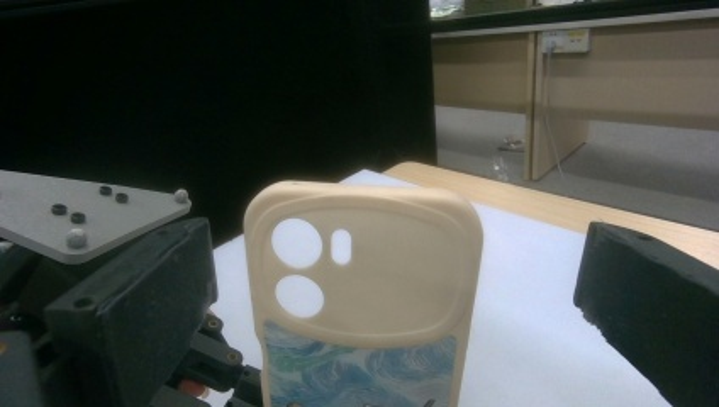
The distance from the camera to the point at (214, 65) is 41.8 inches.
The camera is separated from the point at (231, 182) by 44.3 inches.
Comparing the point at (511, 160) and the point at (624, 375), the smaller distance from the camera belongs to the point at (624, 375).
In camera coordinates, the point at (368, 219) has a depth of 4.6 inches.
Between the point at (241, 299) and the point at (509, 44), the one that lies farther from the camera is the point at (509, 44).
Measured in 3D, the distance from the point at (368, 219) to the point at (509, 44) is 68.2 inches.
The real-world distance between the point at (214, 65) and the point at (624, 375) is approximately 44.8 inches.
